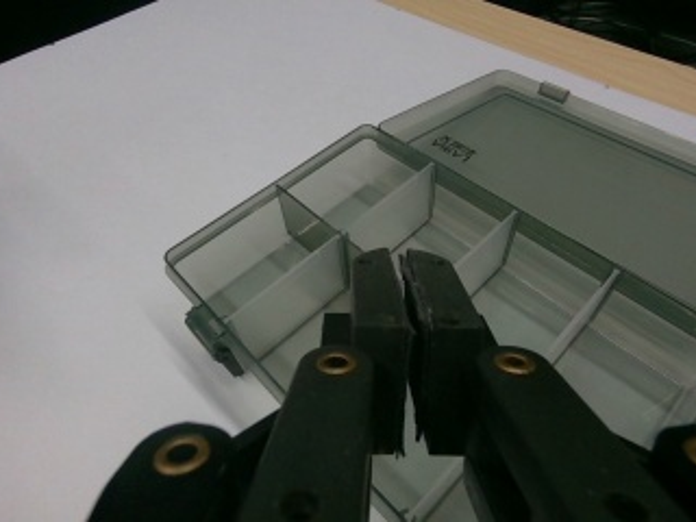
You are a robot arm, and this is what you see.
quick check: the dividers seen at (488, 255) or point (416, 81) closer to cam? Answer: The dividers seen at (488, 255) is closer.
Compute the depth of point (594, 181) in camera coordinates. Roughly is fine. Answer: That's 27 centimeters.
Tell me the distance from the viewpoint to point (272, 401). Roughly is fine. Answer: Around 21 centimeters.
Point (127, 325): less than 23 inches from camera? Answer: Yes
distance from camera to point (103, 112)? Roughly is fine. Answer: Somewhere near 36 centimeters.
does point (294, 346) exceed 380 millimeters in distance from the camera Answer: No
